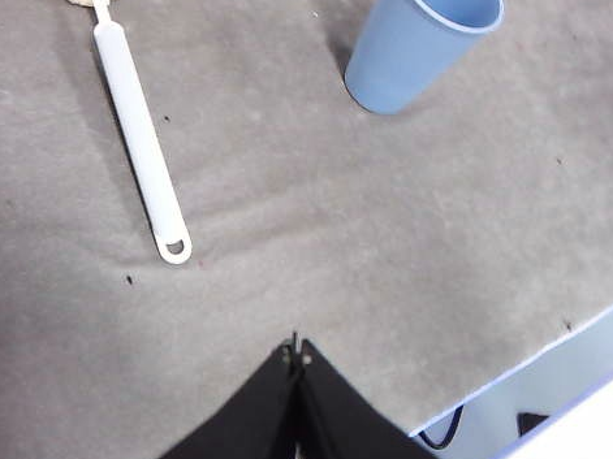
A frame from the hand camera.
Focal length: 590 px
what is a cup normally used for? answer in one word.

drinking

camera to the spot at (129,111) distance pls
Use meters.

Roughly 0.369 m.

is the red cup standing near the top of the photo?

there's a cup near the top, but it's blue, not red.

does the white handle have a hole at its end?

yes, it has a hole

